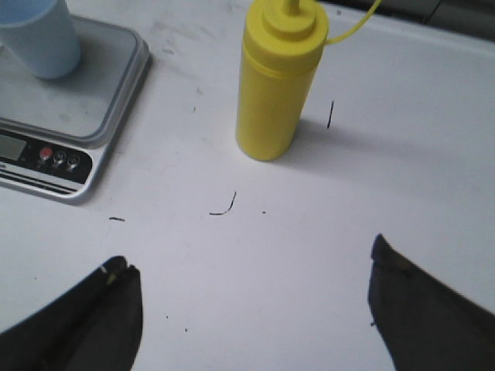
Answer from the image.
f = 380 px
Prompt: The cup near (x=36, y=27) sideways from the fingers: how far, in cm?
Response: Left 18 centimetres

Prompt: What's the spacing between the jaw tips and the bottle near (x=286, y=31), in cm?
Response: 20 centimetres

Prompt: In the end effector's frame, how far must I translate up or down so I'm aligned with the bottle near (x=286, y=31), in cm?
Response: Up 7 centimetres

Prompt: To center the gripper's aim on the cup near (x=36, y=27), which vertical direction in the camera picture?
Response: Up

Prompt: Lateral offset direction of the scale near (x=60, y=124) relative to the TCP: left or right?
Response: Left

